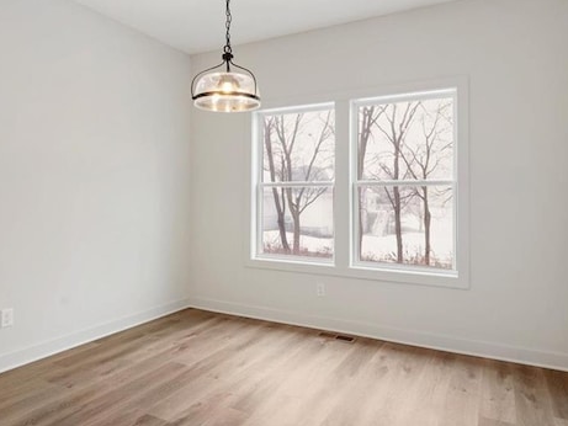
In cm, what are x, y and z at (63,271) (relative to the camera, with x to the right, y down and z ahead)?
(-183, 48, 347)

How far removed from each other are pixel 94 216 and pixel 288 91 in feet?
7.29

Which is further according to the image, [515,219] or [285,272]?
[285,272]

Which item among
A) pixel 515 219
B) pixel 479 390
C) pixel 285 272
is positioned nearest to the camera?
pixel 479 390

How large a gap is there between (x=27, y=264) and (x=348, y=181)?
9.13 feet

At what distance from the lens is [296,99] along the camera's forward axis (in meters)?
4.23

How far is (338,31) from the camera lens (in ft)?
13.2

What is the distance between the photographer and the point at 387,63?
379 centimetres

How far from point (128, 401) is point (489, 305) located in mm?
2751

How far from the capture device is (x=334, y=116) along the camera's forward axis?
4.15 meters

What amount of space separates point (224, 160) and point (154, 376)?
2.40 meters

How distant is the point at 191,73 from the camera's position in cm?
483

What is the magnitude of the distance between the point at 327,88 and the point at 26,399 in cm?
344

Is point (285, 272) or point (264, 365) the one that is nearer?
point (264, 365)

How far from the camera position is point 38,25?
3.21 m

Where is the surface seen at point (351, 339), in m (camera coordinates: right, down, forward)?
(0.60, 1.12, 3.85)

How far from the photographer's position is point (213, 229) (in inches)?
187

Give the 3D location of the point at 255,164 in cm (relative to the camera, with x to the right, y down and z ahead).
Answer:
(-31, -53, 456)

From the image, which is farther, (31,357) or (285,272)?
(285,272)

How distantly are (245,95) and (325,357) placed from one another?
2.17m

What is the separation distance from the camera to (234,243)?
4611 mm

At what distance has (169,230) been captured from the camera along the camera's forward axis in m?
4.60

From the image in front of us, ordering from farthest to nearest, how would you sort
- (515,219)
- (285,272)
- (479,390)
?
(285,272) > (515,219) > (479,390)
